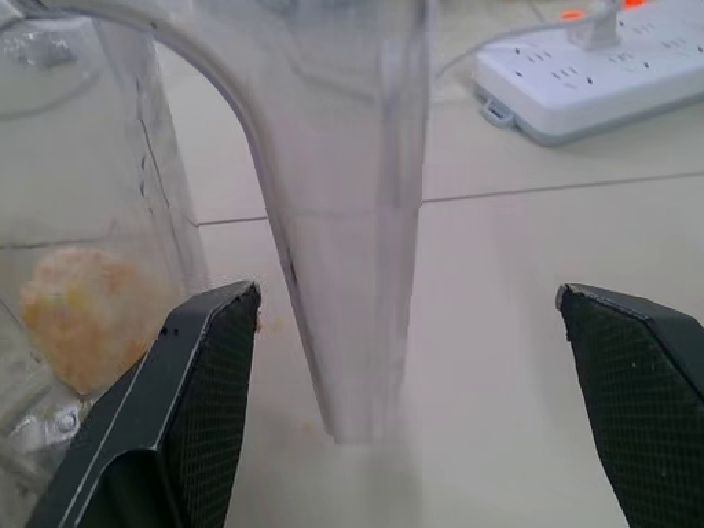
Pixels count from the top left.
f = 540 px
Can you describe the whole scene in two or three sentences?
A clear, tapering plastic piece comes down from the top of the view between two dark, textured gripper jaws, above a light tiled surface. On the left is a see-through container or plastic packaging with a rounded, pale orange lump visible in that area. At the upper right lies a white power strip with something plugged into it.
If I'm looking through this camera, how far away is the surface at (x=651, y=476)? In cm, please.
I'd estimate 7 centimetres.
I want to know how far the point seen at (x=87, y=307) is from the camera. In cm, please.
Its depth is about 16 centimetres.
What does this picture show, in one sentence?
Two black gripper jaws are open over a pale tiled surface, with a clear tapered plastic object between them and a white power strip behind.
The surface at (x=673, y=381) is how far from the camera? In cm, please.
7 centimetres from the camera.
